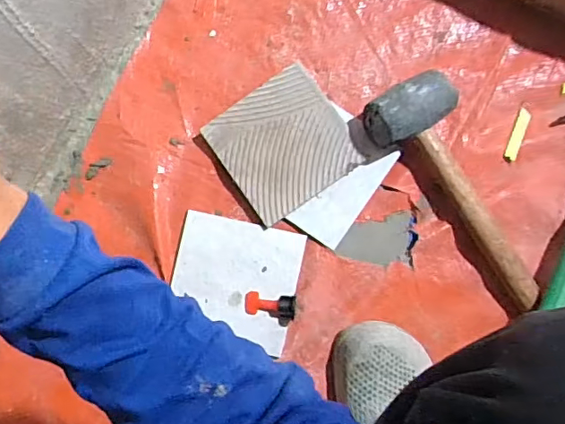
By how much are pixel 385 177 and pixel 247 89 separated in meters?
0.202

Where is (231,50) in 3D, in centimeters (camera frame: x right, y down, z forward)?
(-6.6, -20.6, 66.3)

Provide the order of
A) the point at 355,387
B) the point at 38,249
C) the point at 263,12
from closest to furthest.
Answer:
the point at 38,249 → the point at 355,387 → the point at 263,12

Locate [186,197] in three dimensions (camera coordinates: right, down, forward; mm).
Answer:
(-121, -18, 641)

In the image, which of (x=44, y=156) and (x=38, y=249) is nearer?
(x=38, y=249)

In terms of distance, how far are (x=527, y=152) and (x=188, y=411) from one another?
0.526m

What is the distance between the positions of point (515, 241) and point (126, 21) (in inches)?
21.09

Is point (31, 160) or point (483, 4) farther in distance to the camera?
point (483, 4)

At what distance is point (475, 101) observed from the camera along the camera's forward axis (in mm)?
661

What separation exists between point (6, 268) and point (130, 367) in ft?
0.280

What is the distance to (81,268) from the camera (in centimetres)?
23.9

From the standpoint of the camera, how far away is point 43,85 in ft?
1.768

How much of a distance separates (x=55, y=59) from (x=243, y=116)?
0.739 ft

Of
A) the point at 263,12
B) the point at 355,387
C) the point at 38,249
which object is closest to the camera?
the point at 38,249

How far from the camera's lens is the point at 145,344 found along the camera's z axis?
0.867 feet

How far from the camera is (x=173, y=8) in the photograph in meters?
0.661

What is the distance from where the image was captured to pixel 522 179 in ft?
2.143

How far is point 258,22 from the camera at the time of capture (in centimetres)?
66.5

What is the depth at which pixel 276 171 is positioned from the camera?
24.98 inches

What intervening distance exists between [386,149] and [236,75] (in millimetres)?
207

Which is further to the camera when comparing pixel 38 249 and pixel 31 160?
pixel 31 160

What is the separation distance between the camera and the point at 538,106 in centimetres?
66.0

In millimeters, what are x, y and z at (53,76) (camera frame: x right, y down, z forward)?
(-252, -149, 546)
